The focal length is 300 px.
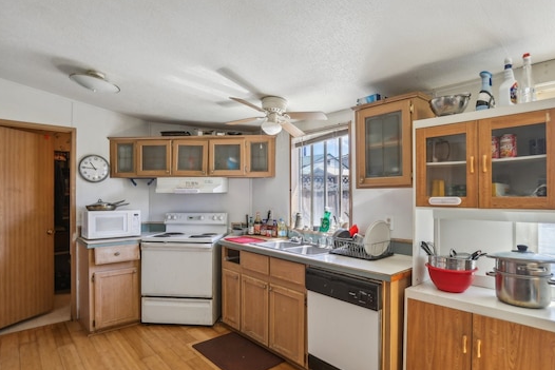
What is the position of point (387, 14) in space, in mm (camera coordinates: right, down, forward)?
(546, -840, 1480)

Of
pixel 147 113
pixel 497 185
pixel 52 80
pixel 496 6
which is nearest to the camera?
pixel 496 6

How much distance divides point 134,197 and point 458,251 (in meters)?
3.52

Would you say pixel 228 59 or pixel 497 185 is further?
pixel 228 59

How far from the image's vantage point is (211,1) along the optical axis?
4.97ft

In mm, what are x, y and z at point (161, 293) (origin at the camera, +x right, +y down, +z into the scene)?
(-1207, 1144, 3164)

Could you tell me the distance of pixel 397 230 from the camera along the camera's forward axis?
2.44 meters

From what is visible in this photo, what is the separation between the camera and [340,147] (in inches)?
119

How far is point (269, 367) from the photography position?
237 centimetres

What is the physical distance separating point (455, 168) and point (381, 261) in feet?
2.70

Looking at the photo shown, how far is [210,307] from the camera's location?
121 inches

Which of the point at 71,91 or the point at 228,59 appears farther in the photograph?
the point at 71,91

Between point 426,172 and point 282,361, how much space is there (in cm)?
189

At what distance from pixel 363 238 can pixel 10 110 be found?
3524 millimetres

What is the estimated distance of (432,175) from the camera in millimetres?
1916

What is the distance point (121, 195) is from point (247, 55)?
2564 mm

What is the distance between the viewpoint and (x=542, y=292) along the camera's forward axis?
4.83ft

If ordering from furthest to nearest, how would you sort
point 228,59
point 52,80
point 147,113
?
point 147,113 → point 52,80 → point 228,59

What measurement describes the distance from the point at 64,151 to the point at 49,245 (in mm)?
1550

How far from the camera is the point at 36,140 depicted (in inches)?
135

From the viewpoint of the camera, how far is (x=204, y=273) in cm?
311

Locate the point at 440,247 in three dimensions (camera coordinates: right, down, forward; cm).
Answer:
(120, 46, 214)

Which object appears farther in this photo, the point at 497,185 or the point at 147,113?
the point at 147,113
